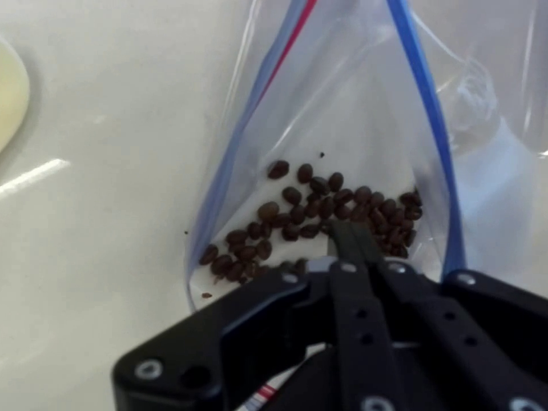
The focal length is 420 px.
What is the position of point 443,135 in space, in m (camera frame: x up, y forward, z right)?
(0.037, 0.219, 0.088)

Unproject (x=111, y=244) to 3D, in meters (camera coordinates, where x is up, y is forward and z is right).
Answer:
(-0.017, 0.182, -0.071)

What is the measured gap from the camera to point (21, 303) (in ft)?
0.58

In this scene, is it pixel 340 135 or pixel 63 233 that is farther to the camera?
pixel 340 135

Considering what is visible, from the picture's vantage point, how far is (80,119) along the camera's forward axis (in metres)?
0.16

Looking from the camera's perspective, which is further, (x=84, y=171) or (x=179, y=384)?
(x=84, y=171)

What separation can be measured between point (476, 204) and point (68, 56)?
0.23 metres

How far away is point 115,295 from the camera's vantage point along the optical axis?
19.0cm

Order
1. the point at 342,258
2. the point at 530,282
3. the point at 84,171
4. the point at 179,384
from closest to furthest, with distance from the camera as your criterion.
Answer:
the point at 179,384, the point at 342,258, the point at 84,171, the point at 530,282

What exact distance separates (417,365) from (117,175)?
135 millimetres

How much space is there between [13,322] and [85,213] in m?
0.06

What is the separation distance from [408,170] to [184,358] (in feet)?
0.57

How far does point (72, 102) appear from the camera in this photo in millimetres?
159

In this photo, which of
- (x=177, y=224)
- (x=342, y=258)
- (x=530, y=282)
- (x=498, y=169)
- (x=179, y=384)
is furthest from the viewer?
(x=530, y=282)

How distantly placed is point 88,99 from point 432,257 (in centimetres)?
20.4

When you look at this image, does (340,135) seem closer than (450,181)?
Yes

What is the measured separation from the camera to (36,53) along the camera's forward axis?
0.491 feet

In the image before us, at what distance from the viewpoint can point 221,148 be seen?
0.18m

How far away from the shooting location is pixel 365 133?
8.25 inches

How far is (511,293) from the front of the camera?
0.11 m

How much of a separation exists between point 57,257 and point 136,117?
0.07 metres

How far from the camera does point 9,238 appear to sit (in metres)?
0.17

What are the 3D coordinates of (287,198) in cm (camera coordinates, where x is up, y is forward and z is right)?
(0.3, 20.5, 0.7)
